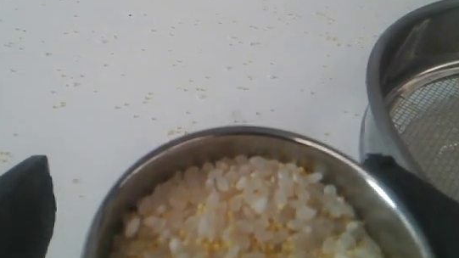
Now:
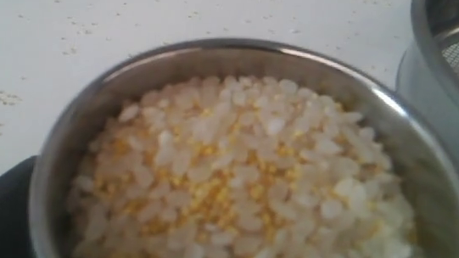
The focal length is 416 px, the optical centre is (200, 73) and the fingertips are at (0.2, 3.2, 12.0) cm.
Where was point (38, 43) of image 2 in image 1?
[29, 98]
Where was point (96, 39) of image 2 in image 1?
[84, 92]
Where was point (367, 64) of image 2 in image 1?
[340, 109]
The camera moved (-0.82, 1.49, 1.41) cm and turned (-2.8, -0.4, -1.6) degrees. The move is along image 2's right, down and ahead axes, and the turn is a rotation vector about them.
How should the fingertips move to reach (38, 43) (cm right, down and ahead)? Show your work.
Match in image 1: (29, 98)
Lens distortion: small
Without the rotation = (29, 98) rotated by (2.8, 0.4, 1.6) degrees = (32, 73)
Parallax in y = 73 - 43 = 30 px
Pixels from centre = 73 - 73 = 0 px
Depth = (focal length * move down - pixels from centre * move ahead) / parallax = (416 * 1.49 - 0 * 1.41) / 30 = (619.84 - 0) / 30 = 619.84 / 30 = 20.7 cm
Right of the camera = (x - centre x) * depth / focal length = (38 - 200) * 20.7 / 416 = -8.1 cm
Down from the camera = (y - centre y) * depth / focal length = (43 - 73) * 20.7 / 416 = -1.5 cm
Offset = (right, down, depth) - fingertips = (-8.1, -1.5, 20.7) - (0.2, 3.2, 12.0) = (-8.3, -4.7, 8.7) cm
Would closing now pinch that exact spot? no
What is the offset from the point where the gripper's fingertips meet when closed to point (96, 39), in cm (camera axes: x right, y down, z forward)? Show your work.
Match in image 1: (84, 92)
Lens distortion: small
Without the rotation = (84, 92) rotated by (2.8, 0.4, 1.6) degrees = (87, 68)
Parallax in y = 68 - 39 = 29 px
Pixels from centre = 68 - 73 = -5 px
Depth = (focal length * move down - pixels from centre * move ahead) / parallax = (416 * 1.49 - (-5) * 1.41) / 29 = (619.84 - (-7.05)) / 29 = 626.89 / 29 = 21.6 cm
Right of the camera = (x - centre x) * depth / focal length = (96 - 200) * 21.6 / 416 = -5.4 cm
Down from the camera = (y - centre y) * depth / focal length = (39 - 73) * 21.6 / 416 = -1.8 cm
Offset = (right, down, depth) - fingertips = (-5.4, -1.8, 21.6) - (0.2, 3.2, 12.0) = (-5.6, -5.0, 9.6) cm
Would closing now pinch that exact spot? no
